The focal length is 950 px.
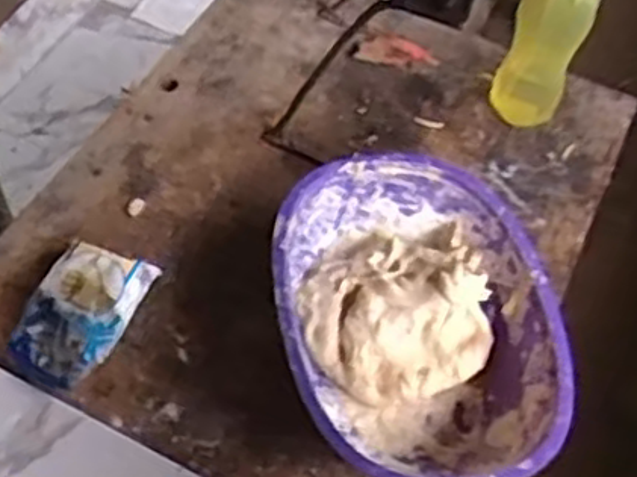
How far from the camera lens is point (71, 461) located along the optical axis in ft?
2.383

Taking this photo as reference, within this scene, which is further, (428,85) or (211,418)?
(428,85)

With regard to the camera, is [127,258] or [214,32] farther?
[214,32]

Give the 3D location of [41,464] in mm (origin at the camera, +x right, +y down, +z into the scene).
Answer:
(-209, 169, 723)

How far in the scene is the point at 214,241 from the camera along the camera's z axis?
34.73 inches

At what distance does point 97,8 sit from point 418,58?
57.10 inches

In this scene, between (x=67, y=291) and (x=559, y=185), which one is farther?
(x=559, y=185)

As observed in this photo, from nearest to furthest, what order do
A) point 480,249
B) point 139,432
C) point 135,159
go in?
point 139,432, point 480,249, point 135,159

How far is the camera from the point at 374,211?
0.886 metres

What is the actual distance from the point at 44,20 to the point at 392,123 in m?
1.392

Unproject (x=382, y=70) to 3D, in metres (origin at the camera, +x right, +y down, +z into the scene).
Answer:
(0.070, -0.184, 1.041)

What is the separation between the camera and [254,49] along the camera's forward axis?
3.421 feet

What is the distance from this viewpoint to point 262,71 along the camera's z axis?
1.023 meters

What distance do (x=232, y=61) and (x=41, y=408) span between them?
0.449 m

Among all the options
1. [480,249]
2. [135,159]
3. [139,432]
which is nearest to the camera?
[139,432]

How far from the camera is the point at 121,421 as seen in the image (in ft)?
2.498

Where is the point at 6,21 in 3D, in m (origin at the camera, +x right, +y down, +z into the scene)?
(-0.684, -0.474, 2.040)

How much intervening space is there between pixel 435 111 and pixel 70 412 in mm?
482

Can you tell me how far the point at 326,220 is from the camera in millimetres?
872

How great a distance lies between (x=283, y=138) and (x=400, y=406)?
307mm

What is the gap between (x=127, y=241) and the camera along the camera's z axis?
2.824ft

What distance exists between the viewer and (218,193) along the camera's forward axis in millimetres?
916

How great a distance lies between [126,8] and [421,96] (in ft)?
4.989
